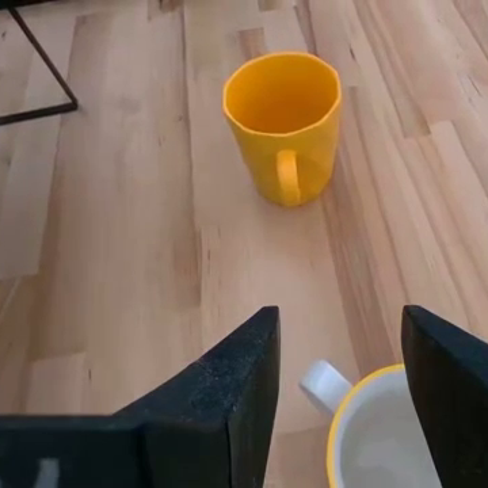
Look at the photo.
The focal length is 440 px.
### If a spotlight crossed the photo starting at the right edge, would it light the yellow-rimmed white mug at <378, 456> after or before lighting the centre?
before

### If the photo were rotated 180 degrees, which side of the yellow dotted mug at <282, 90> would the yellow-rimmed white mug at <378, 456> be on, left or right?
left

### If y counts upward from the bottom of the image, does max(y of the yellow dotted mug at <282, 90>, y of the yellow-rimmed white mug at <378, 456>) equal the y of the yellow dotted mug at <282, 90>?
yes

